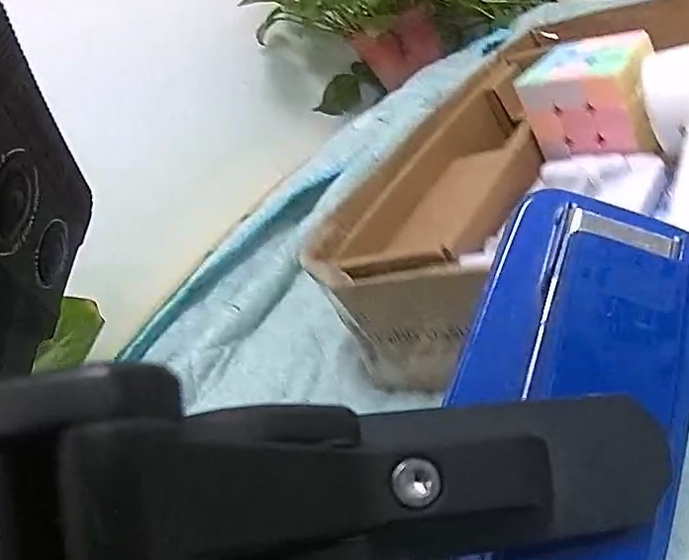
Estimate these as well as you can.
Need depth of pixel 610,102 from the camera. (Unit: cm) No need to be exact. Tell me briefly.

Around 24 cm.

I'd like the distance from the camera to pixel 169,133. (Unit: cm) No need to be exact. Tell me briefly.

86 cm.

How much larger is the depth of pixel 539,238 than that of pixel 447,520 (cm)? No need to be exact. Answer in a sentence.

I'd say 5 cm.

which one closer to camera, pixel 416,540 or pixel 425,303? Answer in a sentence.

Pretty sure it's pixel 416,540.

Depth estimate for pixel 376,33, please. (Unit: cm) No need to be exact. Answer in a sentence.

I'd estimate 87 cm.

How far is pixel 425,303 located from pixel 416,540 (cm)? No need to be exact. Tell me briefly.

~16 cm

